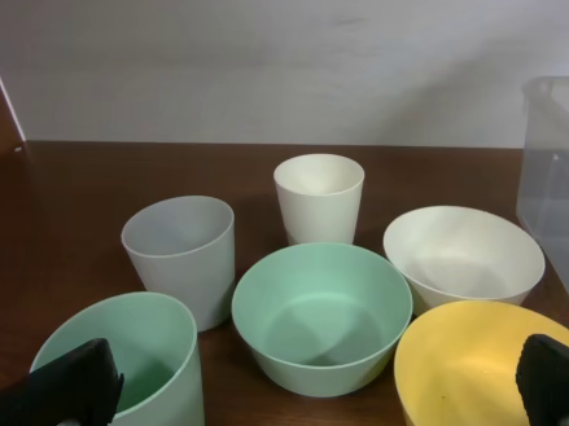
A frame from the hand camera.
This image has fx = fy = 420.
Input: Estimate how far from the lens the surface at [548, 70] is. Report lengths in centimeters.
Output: 51.5
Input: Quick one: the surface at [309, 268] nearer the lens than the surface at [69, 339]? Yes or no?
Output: No
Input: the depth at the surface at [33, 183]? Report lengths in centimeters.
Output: 57.9
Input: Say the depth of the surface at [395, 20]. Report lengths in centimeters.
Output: 52.5
